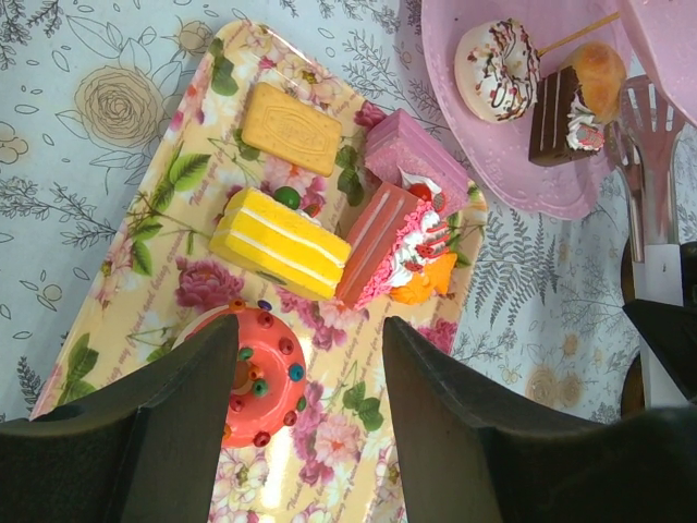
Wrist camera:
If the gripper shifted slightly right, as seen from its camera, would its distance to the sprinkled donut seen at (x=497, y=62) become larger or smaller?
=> Smaller.
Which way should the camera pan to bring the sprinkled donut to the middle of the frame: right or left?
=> Right.
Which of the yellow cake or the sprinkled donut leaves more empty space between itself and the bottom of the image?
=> The sprinkled donut.
